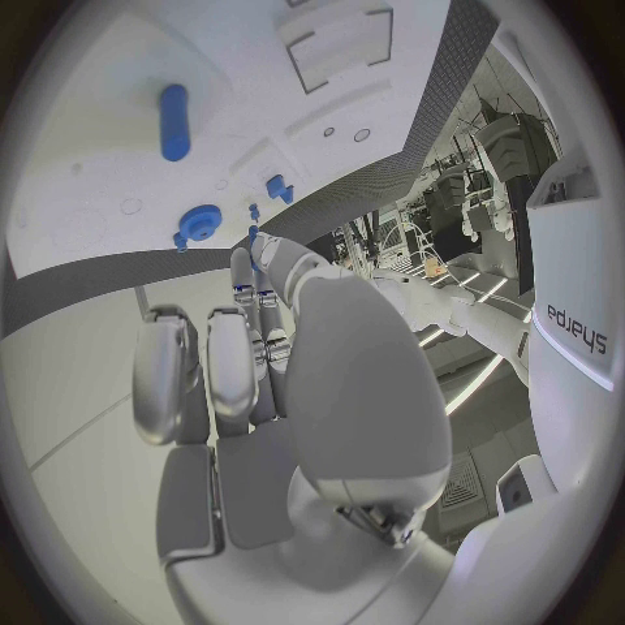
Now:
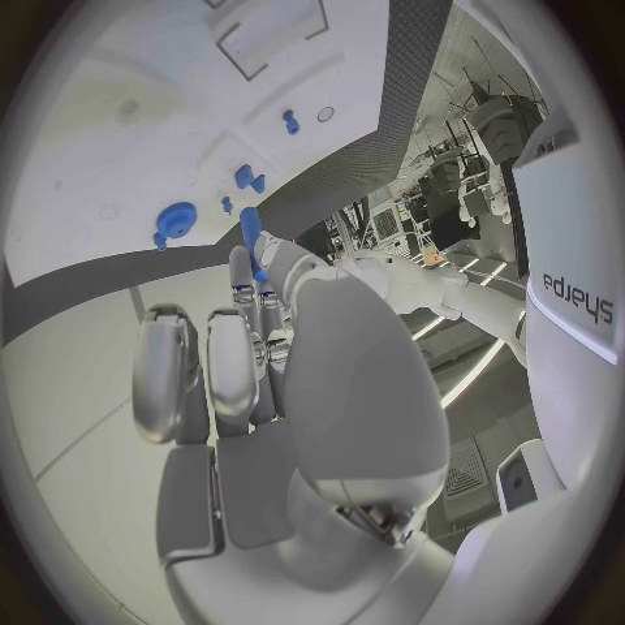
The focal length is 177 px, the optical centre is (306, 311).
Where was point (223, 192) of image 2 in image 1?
[251, 198]
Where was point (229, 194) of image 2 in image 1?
[257, 202]
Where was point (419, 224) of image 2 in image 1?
[422, 236]
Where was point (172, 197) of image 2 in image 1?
[200, 198]
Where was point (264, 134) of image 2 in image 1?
[302, 147]
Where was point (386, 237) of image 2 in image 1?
[388, 247]
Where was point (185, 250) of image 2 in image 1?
[203, 253]
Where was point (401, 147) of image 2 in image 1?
[418, 167]
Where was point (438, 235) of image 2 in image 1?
[440, 247]
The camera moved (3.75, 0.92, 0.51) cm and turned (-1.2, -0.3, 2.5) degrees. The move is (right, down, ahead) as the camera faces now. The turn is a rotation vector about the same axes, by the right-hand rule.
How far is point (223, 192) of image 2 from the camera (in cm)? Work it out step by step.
In image 1: (251, 198)
Lens distortion: too large to triangulate
Estimated depth ≈ 21.9 cm
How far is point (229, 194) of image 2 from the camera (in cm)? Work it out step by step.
In image 1: (257, 202)
Lens distortion: too large to triangulate
Estimated depth ≈ 23.4 cm
